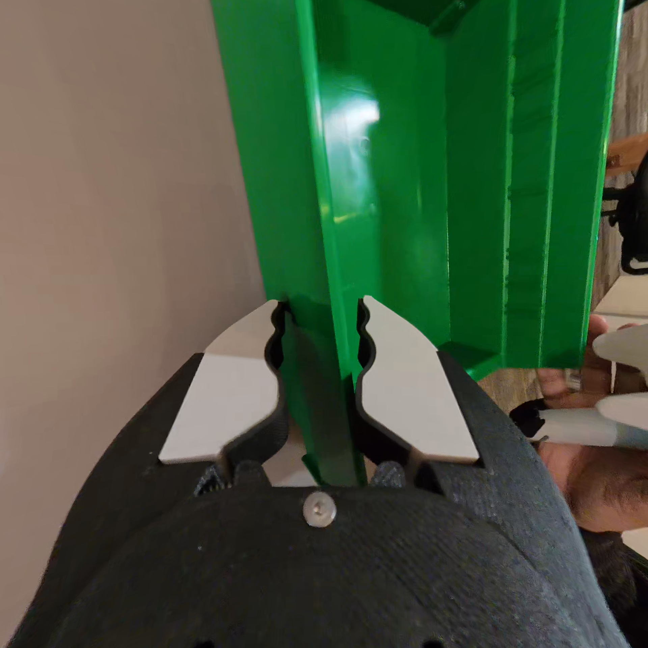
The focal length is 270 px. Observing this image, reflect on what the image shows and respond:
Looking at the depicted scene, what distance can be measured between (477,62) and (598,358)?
0.246 meters

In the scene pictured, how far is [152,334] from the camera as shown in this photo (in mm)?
145

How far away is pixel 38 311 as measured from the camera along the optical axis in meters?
0.121

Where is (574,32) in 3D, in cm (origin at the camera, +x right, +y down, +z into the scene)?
(15.4, -17.9, 16.7)

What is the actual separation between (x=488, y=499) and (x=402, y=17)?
11.41 inches

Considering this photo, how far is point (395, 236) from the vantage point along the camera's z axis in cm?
22.3

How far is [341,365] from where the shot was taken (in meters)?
0.104

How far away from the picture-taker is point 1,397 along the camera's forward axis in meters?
0.118

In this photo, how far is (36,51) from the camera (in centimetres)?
11.0

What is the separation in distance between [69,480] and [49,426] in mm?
30

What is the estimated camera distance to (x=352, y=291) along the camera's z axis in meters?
0.206

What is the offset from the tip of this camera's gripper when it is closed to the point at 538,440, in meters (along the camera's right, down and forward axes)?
(0.177, 0.106, 0.080)

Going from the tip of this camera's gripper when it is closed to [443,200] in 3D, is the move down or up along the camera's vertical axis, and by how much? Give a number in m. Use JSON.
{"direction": "up", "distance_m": 0.102}

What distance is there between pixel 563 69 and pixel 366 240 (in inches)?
6.33

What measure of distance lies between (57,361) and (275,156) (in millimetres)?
136

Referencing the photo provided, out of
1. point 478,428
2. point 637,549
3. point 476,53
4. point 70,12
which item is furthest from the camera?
point 637,549

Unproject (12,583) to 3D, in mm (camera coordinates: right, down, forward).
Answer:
(-147, 123, 128)

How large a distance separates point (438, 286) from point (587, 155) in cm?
12.7

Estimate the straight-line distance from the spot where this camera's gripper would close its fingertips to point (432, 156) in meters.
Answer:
0.185

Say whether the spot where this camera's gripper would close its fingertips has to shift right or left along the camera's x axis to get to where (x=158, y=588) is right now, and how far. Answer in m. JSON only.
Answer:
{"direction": "left", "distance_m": 0.024}

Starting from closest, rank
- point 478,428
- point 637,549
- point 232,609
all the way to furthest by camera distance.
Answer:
point 232,609, point 478,428, point 637,549

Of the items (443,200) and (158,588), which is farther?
(443,200)

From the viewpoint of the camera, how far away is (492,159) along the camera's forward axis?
21.4 centimetres

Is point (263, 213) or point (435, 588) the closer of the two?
point (435, 588)

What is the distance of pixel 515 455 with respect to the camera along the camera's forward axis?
0.062 metres

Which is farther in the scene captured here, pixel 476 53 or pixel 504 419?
pixel 476 53

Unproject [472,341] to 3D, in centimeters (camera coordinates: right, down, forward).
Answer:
(14.3, 1.7, 26.1)
